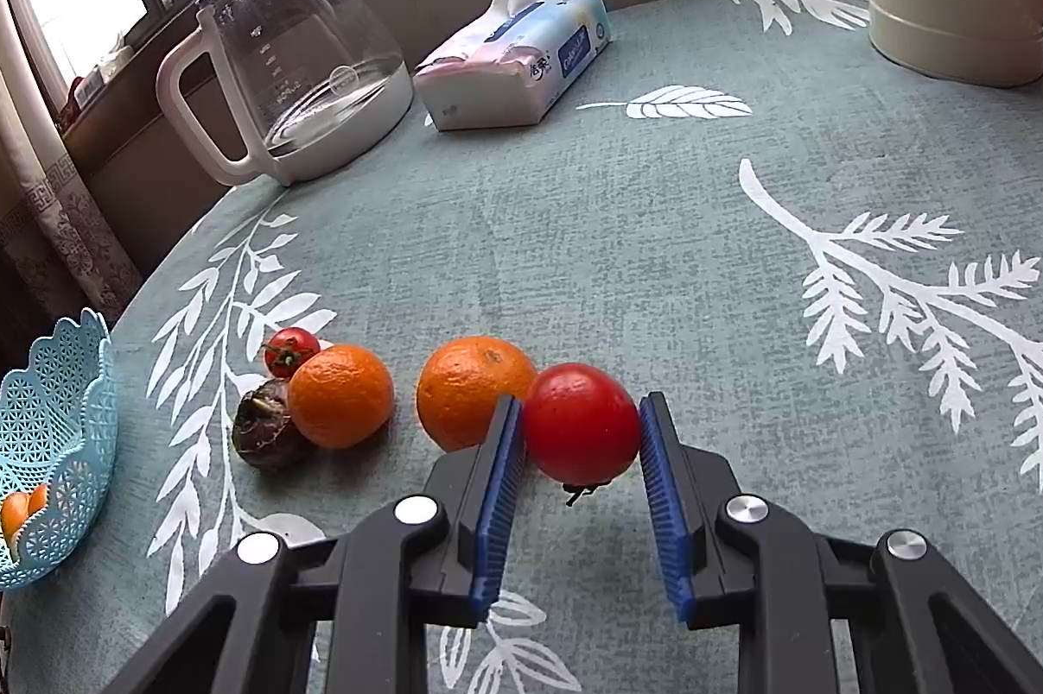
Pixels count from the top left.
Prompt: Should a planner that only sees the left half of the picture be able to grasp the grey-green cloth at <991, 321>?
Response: no

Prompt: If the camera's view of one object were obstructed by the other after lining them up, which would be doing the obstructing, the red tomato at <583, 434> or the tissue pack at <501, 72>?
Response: the red tomato

